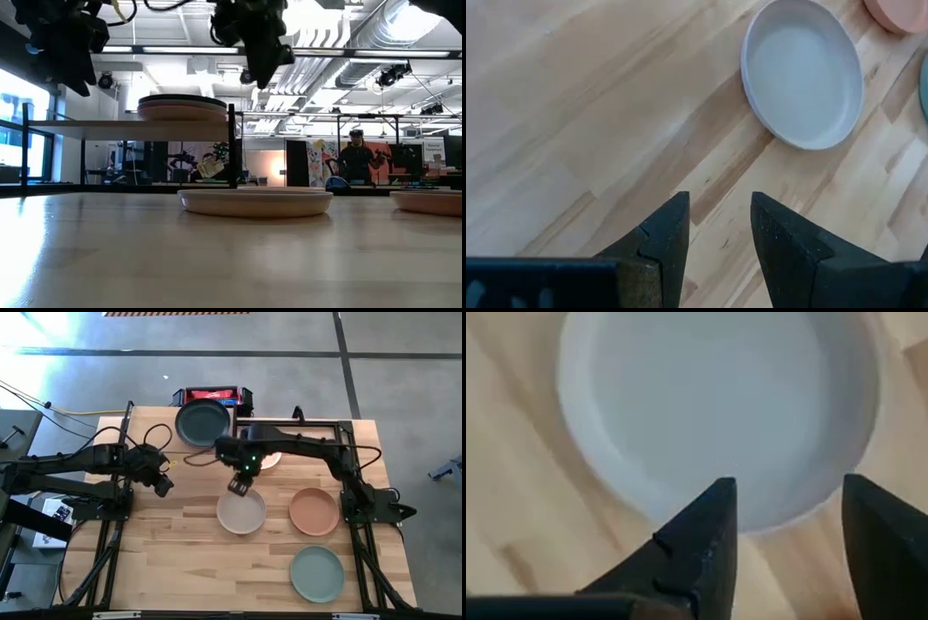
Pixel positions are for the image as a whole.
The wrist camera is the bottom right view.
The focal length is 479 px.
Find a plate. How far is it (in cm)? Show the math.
Position in the image: (719, 371)
Edge pixels: (558, 354), (879, 388)
Size in the image = sqrt((879 - 558)^2 + (388 - 354)^2) = 323 px
Real size ≈ 19.1 cm
Distance = focal length * real size / size in the image = 479 * 19.1 / 323 = 28.3 cm
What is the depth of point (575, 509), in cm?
32.8
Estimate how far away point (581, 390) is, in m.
0.294
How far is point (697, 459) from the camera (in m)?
0.307
